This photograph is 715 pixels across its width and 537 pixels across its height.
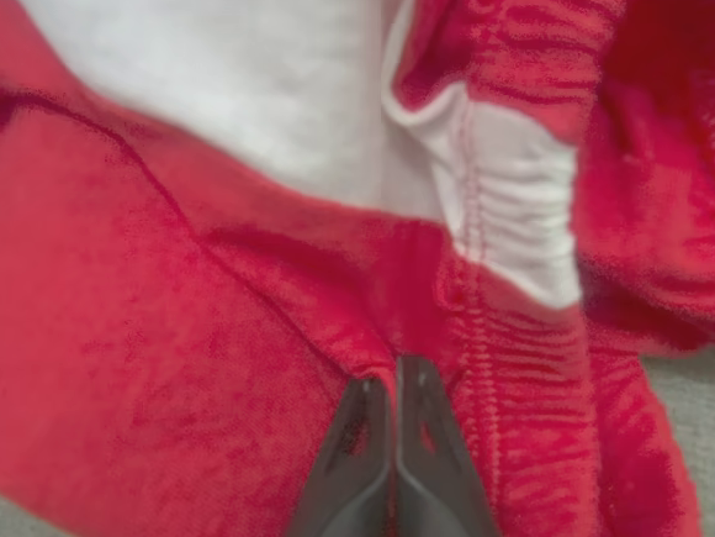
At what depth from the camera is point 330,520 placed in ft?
0.228

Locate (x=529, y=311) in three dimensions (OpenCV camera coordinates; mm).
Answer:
(26, 7, 91)

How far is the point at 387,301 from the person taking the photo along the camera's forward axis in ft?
0.339

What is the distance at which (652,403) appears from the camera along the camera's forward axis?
94 mm

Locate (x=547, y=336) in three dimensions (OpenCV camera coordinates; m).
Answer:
(0.029, 0.010, 0.091)

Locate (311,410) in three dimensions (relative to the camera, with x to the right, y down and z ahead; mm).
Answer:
(-8, 24, 103)

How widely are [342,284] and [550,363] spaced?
0.121 ft

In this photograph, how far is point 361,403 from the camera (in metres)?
0.093

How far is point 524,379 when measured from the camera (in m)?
0.092

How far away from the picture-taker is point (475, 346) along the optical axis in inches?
3.72

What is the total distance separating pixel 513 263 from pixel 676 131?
0.122 feet

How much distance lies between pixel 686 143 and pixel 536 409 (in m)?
0.050

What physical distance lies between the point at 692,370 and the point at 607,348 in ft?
0.048

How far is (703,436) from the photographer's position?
3.68 inches

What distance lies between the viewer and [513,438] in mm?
91

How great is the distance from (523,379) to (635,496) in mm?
25

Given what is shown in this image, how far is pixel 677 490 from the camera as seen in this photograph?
0.086 m

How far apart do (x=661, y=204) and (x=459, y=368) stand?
0.042 m
